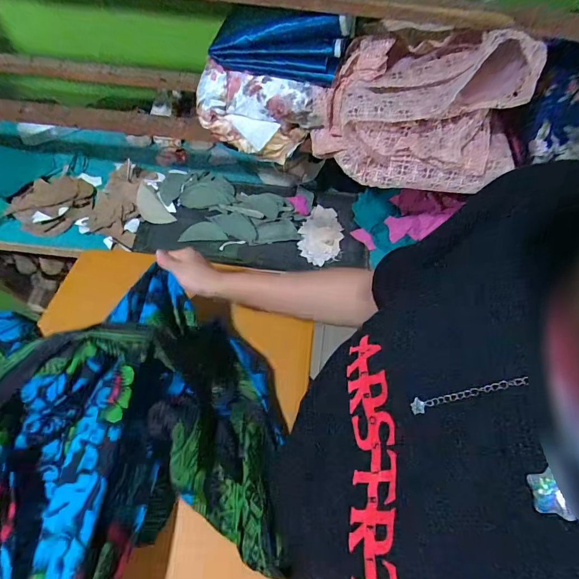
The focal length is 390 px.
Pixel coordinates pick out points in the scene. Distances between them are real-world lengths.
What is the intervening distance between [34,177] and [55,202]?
0.387 feet

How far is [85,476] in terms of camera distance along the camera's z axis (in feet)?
1.37

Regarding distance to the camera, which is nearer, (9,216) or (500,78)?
(500,78)

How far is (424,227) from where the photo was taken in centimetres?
88.0

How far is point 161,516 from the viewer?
52.6 cm

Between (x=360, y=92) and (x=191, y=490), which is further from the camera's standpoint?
(x=360, y=92)

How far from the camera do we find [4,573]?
1.350ft

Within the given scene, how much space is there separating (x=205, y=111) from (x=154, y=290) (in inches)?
12.16

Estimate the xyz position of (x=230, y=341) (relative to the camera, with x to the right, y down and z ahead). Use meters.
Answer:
(-0.094, 0.084, 0.621)

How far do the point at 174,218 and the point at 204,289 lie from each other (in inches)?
16.78

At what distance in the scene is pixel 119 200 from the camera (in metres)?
0.90

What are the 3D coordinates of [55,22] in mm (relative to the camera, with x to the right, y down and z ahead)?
(-533, -609, 880)

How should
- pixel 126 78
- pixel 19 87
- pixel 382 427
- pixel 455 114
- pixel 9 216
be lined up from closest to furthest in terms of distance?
pixel 382 427, pixel 455 114, pixel 126 78, pixel 9 216, pixel 19 87

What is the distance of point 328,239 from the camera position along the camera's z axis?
885 mm

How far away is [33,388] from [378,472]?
17.09 inches

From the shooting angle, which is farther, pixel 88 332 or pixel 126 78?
pixel 126 78

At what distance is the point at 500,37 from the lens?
49.2 centimetres

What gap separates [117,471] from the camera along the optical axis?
44.7 centimetres

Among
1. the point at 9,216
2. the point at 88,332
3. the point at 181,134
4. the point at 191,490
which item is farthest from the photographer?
the point at 9,216

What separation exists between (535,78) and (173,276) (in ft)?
1.88

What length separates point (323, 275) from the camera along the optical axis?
19.71 inches

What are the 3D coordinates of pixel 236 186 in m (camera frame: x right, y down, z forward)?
(-0.134, -0.257, 0.966)

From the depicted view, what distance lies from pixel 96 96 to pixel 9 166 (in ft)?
0.93
